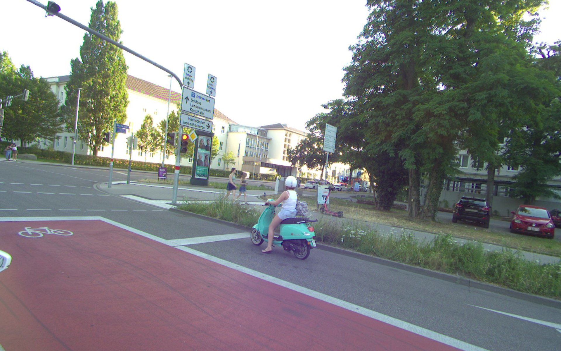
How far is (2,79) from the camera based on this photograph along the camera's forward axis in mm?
35120

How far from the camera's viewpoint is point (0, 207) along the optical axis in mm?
7403

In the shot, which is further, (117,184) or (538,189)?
(538,189)

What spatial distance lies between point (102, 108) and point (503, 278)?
4284 cm

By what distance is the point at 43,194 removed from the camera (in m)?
10.8

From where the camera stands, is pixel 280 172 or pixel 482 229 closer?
pixel 482 229

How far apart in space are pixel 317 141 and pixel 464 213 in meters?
21.5

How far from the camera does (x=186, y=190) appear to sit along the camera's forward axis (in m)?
19.5

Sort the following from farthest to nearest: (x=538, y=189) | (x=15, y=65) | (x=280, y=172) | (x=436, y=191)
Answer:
(x=280, y=172) > (x=15, y=65) > (x=538, y=189) > (x=436, y=191)

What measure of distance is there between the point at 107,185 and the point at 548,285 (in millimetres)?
20102

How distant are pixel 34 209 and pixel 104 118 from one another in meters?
35.0

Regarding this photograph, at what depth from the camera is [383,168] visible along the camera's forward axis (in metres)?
19.5

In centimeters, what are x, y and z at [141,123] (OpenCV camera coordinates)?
(-2705, -1113, 5576)

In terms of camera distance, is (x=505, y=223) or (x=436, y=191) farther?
(x=505, y=223)

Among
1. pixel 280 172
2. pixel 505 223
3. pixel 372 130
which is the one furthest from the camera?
pixel 280 172

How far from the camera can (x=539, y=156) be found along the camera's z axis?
24.6m

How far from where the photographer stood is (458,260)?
651 centimetres

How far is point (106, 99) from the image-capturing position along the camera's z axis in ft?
122

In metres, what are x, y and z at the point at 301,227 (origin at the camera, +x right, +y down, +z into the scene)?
(0.41, 0.88, 6.08)

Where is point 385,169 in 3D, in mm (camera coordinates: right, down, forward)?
(6965, -883, 19429)

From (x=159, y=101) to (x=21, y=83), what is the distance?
2401cm

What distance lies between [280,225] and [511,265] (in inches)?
190

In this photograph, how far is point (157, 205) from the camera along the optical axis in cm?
1193
